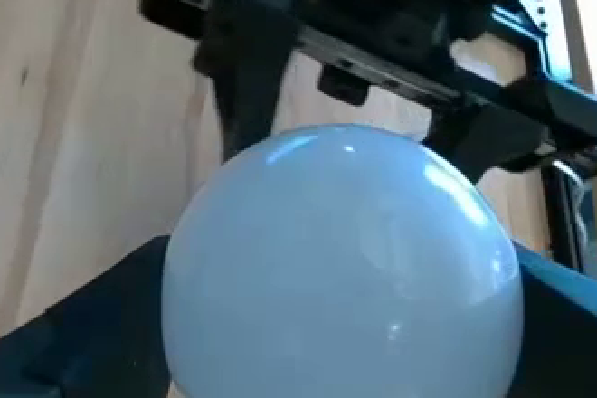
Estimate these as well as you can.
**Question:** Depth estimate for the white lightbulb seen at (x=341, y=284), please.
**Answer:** 7.8cm

